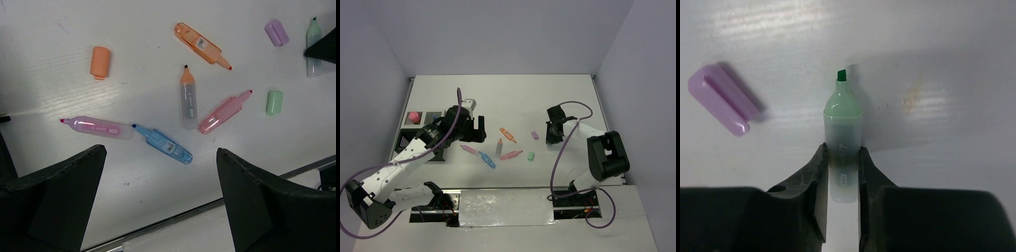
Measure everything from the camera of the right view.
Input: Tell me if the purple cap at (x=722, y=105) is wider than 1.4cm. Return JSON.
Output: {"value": true}
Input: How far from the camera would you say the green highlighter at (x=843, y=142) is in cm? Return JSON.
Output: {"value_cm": 13}
